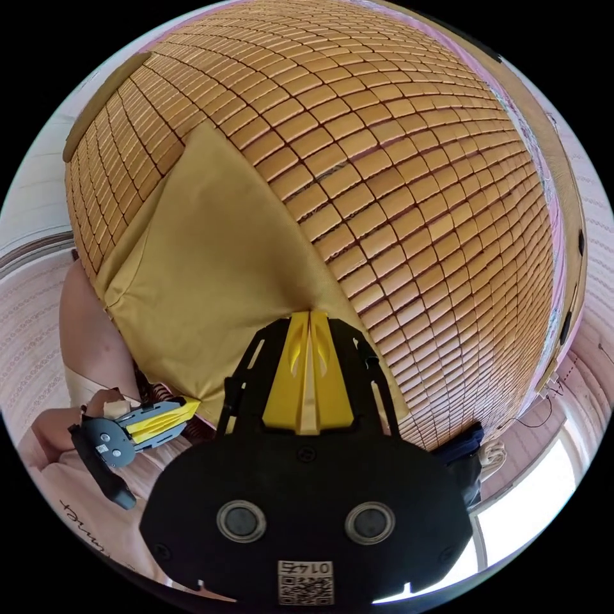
When you look at this photo, can you tell me which of the two, pixel (x=417, y=308) or pixel (x=203, y=257), is positioned farther away from the camera that took it? -> I'd go with pixel (x=417, y=308).
When you look at this photo, can you tell me which of the two, pixel (x=161, y=275) or the bamboo mat at (x=415, y=192), is positioned farther away from the camera that took it? -> I'd go with pixel (x=161, y=275).
When you look at this photo, can you tell me which of the two, pixel (x=186, y=344) or pixel (x=440, y=419), is positioned farther away from the camera that took it? -> I'd go with pixel (x=440, y=419).
Give the depth of pixel (x=285, y=286) relative to the camera. -> It's 152 millimeters away.
